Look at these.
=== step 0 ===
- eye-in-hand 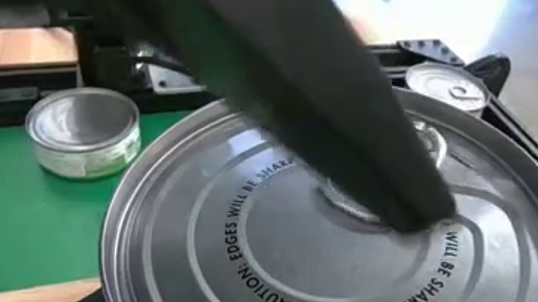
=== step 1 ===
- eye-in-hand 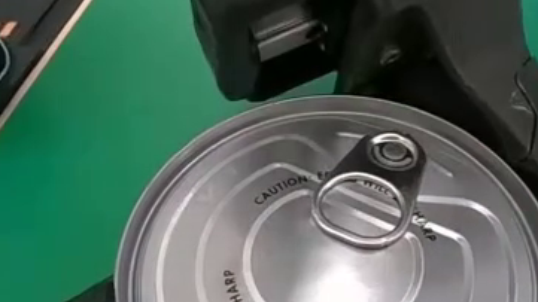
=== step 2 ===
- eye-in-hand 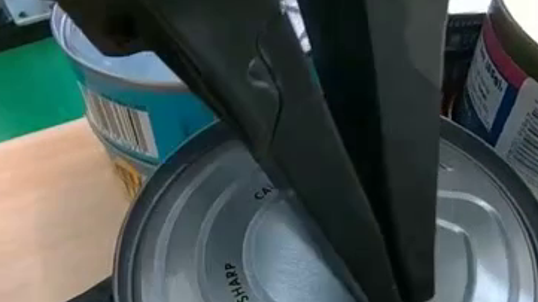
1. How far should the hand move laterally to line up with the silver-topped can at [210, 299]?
left by 2.5 cm
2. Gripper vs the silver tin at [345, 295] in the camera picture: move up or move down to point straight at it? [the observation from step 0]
up
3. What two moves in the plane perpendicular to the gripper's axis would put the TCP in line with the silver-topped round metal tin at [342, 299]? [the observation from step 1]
left by 0.1 cm, up by 0.8 cm
